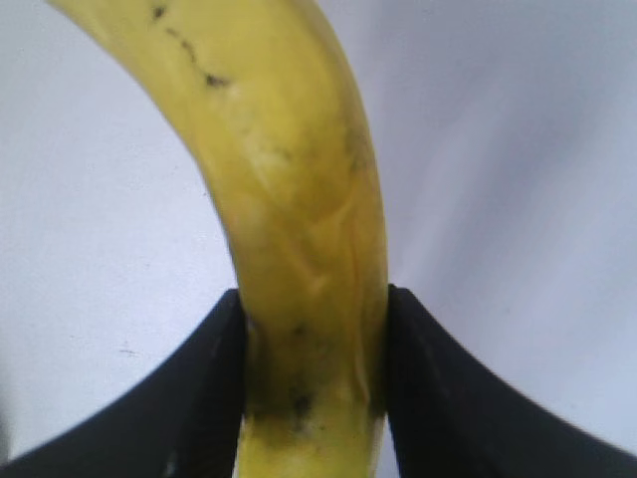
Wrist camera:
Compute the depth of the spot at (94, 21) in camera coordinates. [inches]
Around 3.5 in.
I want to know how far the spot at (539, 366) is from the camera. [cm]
Depth: 22.5 cm.
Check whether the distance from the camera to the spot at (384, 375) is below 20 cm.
yes
